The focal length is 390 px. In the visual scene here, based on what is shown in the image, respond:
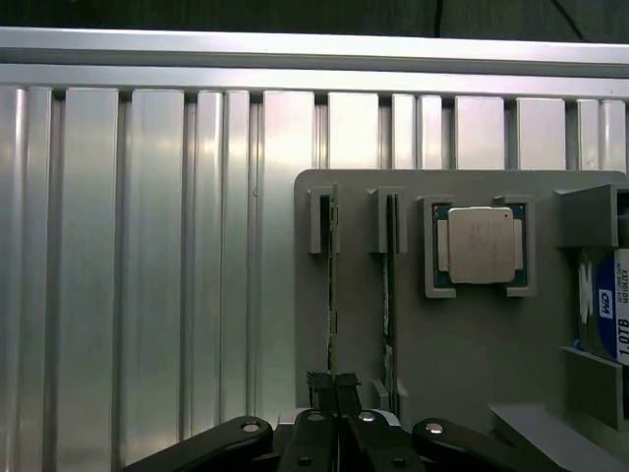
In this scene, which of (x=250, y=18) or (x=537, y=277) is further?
(x=250, y=18)

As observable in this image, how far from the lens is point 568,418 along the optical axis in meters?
0.230

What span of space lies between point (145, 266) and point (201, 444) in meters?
0.161

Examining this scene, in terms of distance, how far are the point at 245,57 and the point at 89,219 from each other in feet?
0.448

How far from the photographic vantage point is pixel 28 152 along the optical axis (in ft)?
0.756

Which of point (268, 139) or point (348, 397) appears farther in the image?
point (268, 139)

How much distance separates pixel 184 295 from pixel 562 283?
0.229 meters

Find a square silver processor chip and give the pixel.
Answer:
[481,245]

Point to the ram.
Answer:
(331, 276)

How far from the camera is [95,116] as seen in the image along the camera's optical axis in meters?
0.232

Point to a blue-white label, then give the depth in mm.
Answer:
(615, 316), 200 mm

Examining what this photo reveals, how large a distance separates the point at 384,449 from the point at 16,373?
23.8 centimetres

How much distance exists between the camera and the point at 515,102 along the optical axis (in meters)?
0.245

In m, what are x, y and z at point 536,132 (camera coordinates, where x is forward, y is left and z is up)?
(0.242, -0.141, 0.068)

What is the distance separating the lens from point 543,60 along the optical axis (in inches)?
9.66

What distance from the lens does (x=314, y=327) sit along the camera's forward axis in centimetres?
22.7

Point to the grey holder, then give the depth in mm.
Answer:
(473, 355), 228 mm

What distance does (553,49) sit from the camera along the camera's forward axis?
0.246 m

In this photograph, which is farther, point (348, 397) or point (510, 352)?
point (510, 352)

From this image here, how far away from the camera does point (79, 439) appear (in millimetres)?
225

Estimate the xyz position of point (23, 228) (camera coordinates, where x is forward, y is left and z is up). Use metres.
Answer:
(0.229, 0.174, 0.007)
